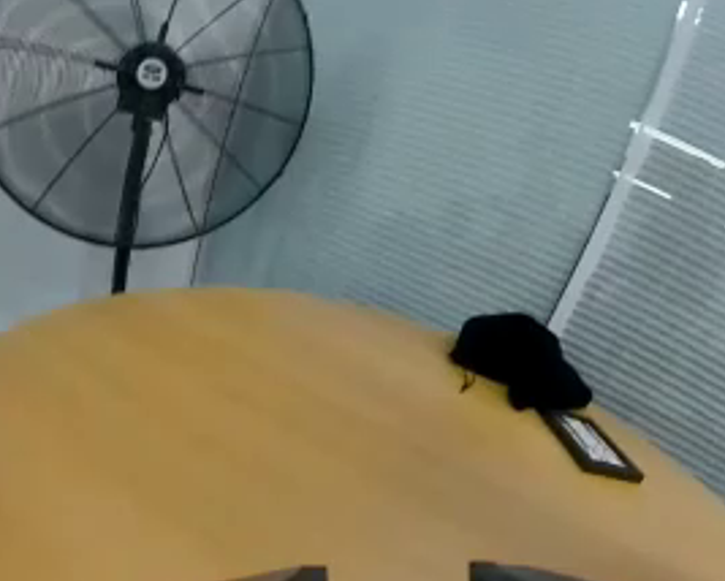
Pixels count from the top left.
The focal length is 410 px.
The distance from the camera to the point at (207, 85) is 36.0 inches.
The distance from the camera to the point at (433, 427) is 16.7 inches.
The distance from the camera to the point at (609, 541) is 12.1 inches.
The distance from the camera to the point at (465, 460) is 15.0 inches.
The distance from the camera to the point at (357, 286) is 41.0 inches.
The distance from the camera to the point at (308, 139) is 43.2 inches.
